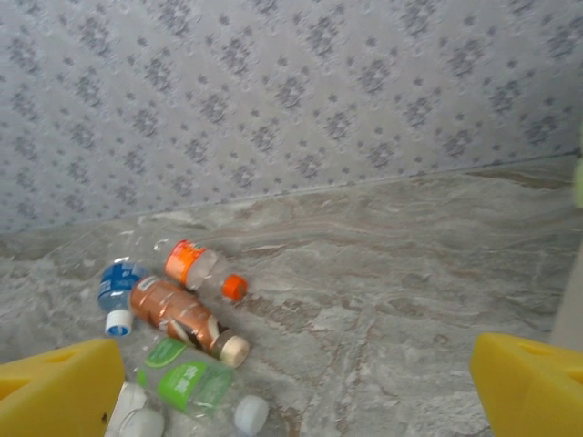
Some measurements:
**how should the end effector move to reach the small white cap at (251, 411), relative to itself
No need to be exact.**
left: 38 millimeters, down: 229 millimeters, forward: 150 millimeters

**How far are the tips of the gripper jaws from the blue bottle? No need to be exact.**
442 millimeters

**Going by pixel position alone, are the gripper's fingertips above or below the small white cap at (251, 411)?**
above

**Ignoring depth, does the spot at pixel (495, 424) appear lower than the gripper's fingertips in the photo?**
yes

